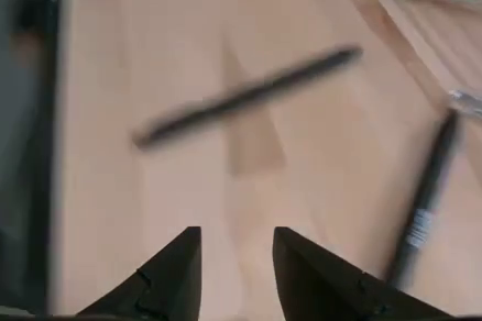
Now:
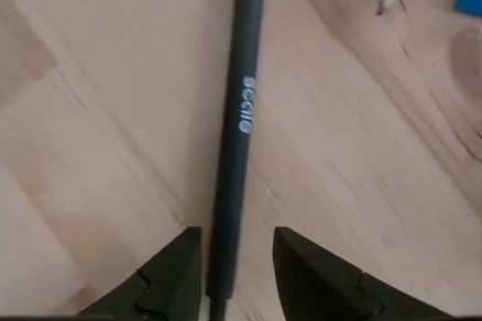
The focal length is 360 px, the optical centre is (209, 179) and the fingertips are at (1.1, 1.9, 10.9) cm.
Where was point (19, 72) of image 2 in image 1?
[260, 164]
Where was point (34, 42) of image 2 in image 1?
[277, 148]
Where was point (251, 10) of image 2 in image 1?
[435, 171]
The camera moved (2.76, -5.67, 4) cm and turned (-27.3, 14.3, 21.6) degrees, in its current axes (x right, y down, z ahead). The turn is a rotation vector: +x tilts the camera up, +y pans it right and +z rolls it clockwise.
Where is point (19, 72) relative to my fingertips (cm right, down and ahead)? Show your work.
Match in image 1: (260, 164)
Lens distortion: small
With the camera's turn undone = (260, 164) rotated by (27.3, -14.3, -21.6) degrees = (124, -26)
Shift in x = 124 - 19 = 105 px
Pixels from centre = 124 - 209 = -85 px
Depth = (focal length × move right - pixels from centre × move ahead) / shift = (360 × 2.76 - (-85) × 4) / 105 = (993.6 - (-340)) / 105 = 1333.6 / 105 = 12.7 cm
Right of the camera = (x - centre x) × depth / focal length = (19 - 209) × 12.7 / 360 = -6.7 cm
Down from the camera = (y - centre y) × depth / focal length = (72 - 179) × 12.7 / 360 = -3.8 cm
From the fingertips = (right, down, depth) - fingertips = (-6.7, -3.8, 12.7) - (1.1, 1.9, 10.9) = (-7.8, -5.7, 1.8) cm
Between the fingers? no
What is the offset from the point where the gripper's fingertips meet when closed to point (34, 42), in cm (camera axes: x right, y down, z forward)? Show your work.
Match in image 1: (277, 148)
Lens distortion: small
With the camera's turn undone = (277, 148) rotated by (27.3, -14.3, -21.6) degrees = (135, -53)
Shift in x = 135 - 34 = 101 px
Pixels from centre = 135 - 209 = -74 px
Depth = (focal length × move right - pixels from centre × move ahead) / shift = (360 × 2.76 - (-74) × 4) / 101 = (993.6 - (-296)) / 101 = 1289.6 / 101 = 12.8 cm
Right of the camera = (x - centre x) × depth / focal length = (34 - 209) × 12.8 / 360 = -6.2 cm
Down from the camera = (y - centre y) × depth / focal length = (42 - 179) × 12.8 / 360 = -4.9 cm
From the fingertips = (right, down, depth) - fingertips = (-6.2, -4.9, 12.8) - (1.1, 1.9, 10.9) = (-7.3, -6.8, 1.9) cm
Between the fingers? no
